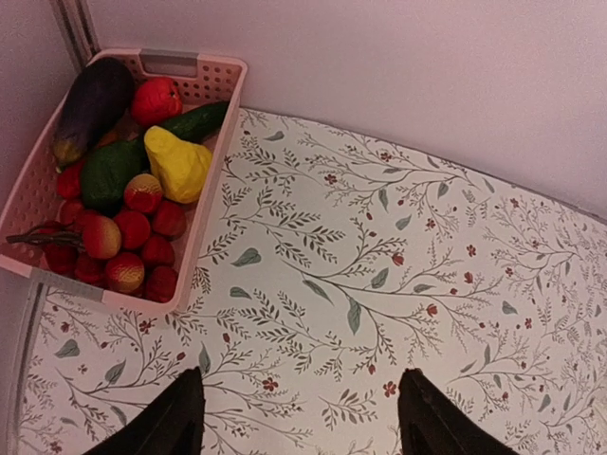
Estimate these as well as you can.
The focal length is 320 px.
Is the red round fruit @ 134,225 more than 100 millimeters distant from the gripper fingertips along a straight line? Return a boolean. True
which way from the gripper is the pink basket @ 205,78 in the image, left or right? Left
If the gripper has to avoid the pink basket @ 205,78, which way should it move vertically in the image, up or down? Down
